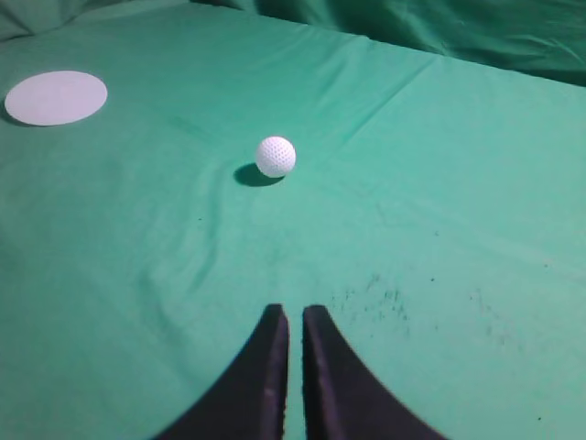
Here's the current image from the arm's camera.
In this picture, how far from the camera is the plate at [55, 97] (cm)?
Depth: 56.7 centimeters.
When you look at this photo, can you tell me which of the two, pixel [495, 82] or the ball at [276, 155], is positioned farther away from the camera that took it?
Pixel [495, 82] is the more distant one.
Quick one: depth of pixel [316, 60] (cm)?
66.6 centimeters or so.
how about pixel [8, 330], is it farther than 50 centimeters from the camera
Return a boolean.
false
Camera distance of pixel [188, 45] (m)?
It's about 0.715 meters away.
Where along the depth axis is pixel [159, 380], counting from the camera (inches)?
I'd say 11.5 inches.
